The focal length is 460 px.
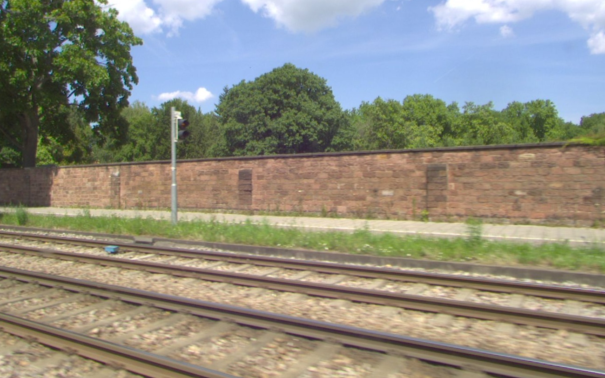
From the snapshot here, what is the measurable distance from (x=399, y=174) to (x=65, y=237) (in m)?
9.64

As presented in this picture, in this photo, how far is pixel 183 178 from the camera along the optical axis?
60.9ft

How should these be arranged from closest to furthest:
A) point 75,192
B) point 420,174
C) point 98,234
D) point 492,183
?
point 98,234 < point 492,183 < point 420,174 < point 75,192

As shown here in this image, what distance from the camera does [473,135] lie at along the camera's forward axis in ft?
217

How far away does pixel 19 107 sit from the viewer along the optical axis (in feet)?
71.6

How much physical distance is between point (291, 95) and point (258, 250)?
5324 cm

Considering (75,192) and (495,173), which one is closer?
(495,173)

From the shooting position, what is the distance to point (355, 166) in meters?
14.9

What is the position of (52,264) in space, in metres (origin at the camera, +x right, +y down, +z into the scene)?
(-4.86, 1.41, 8.63)

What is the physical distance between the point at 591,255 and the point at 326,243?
14.7ft

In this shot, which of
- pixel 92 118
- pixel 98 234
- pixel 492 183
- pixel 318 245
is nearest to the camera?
pixel 318 245

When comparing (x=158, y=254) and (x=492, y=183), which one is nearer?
(x=158, y=254)

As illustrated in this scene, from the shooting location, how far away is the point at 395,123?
7760 centimetres

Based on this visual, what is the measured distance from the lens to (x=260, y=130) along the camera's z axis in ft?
196

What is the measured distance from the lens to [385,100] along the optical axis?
78.5m

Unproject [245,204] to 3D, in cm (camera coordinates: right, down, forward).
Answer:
(-212, 54, 1693)

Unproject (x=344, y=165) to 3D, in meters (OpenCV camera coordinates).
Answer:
(1.36, -0.76, 15.10)

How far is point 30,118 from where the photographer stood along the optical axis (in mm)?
23789

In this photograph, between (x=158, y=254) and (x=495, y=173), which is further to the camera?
(x=495, y=173)

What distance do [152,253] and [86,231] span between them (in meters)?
3.93

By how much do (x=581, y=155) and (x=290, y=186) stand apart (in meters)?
8.59

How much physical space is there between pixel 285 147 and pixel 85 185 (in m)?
47.0

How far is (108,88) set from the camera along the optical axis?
24.8 metres
